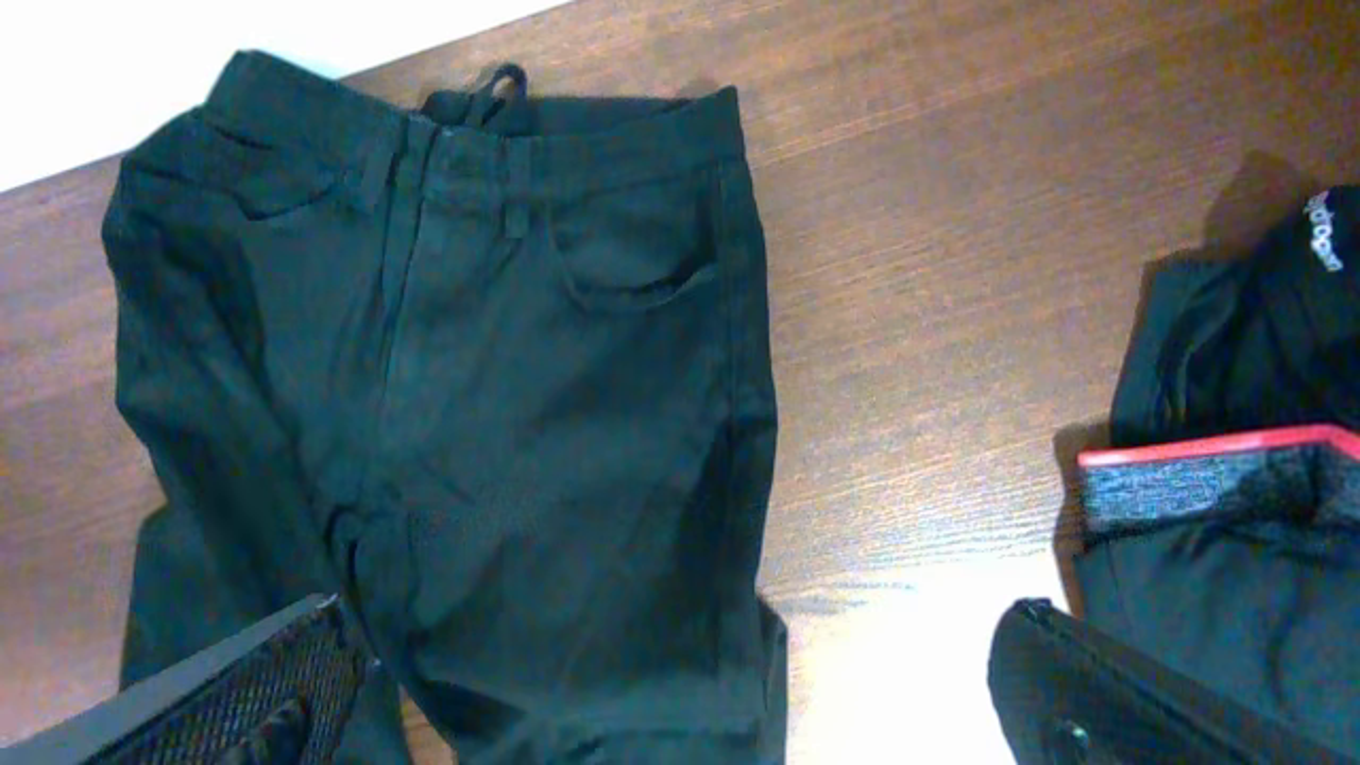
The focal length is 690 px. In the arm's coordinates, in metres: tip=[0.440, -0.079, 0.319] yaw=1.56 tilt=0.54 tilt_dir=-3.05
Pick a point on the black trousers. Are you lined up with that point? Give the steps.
Black trousers: at (447, 385)
Spot straight below the gripper: (707, 499)
Gap right in the picture ~ -0.157 m
Gap up in the picture ~ 0.063 m
Picture right, in the arm's axes = (cos(yaw), sin(yaw)) = (cos(1.56), sin(1.56)) = (0.011, 1.000)
Picture up, in the arm's axes = (-sin(yaw), cos(yaw)) = (-1.000, 0.011)
Move = gap right * picture right + gap up * picture up = -0.157 * (0.011, 1.000) + 0.063 * (-1.000, 0.011) = (-0.065, -0.156) m
Target = tip + move = (0.440, -0.079) + (-0.065, -0.156) = (0.375, -0.235) m
Length of the move = sqrt((-0.065)**2 + (-0.156)**2) = 0.169 m
Lined up (within 0.02 m)? 0.169 >= 0.02, so no
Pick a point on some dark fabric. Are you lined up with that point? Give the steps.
Dark fabric: at (1244, 358)
Spot straight below the gripper: (707, 499)
Gap right in the picture ~ 0.299 m
Gap up in the picture ~ 0.080 m
Picture right, in the arm's axes = (cos(yaw), sin(yaw)) = (cos(1.56), sin(1.56)) = (0.011, 1.000)
Picture up, in the arm's axes = (-sin(yaw), cos(yaw)) = (-1.000, 0.011)
Move = gap right * picture right + gap up * picture up = 0.299 * (0.011, 1.000) + 0.080 * (-1.000, 0.011) = (-0.077, 0.300) m
Target = tip + move = (0.440, -0.079) + (-0.077, 0.300) = (0.363, 0.221) m
Length of the move = sqrt((-0.077)**2 + 0.300**2) = 0.310 m
Lined up (within 0.02 m)? 0.310 >= 0.02, so no
